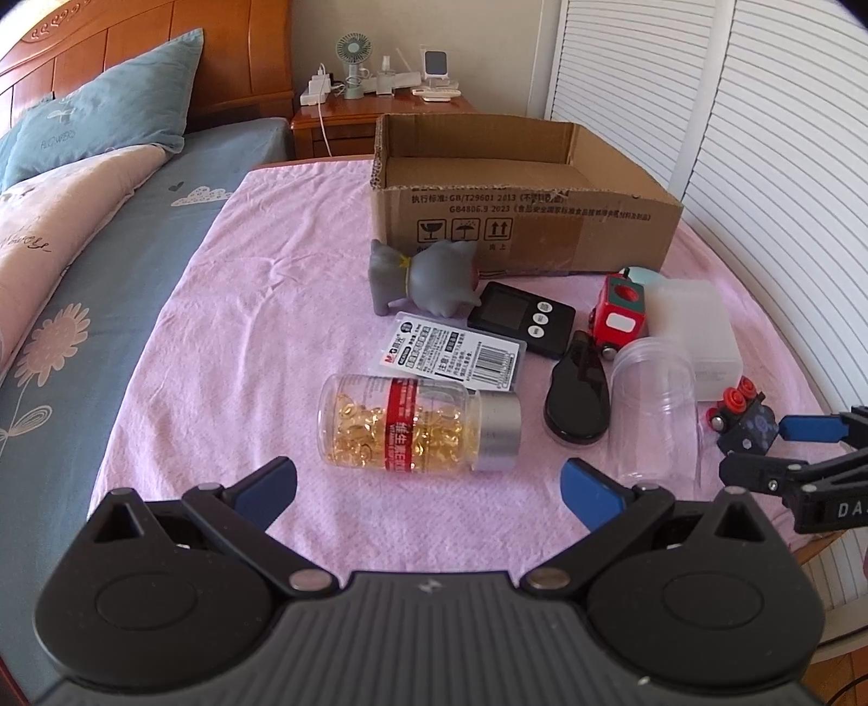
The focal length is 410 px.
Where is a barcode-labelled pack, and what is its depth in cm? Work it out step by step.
Pixel: (420, 346)
Edges: (388, 339), (516, 371)
Span in pixels = sqrt((516 - 388)^2 + (371 - 339)^2) = 132 px
Physical span: about 8.1 cm
Distance from the camera = focal length * physical span / span in pixels = 410 * 8.1 / 132 = 25.2 cm
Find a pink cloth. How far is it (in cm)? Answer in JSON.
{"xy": [266, 312], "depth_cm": 28.1}
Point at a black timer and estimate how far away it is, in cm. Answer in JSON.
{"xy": [541, 322], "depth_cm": 26.9}
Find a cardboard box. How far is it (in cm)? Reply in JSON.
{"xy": [549, 199], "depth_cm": 26.2}
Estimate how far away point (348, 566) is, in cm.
16.9
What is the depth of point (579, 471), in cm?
12.5
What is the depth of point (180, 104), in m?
0.72
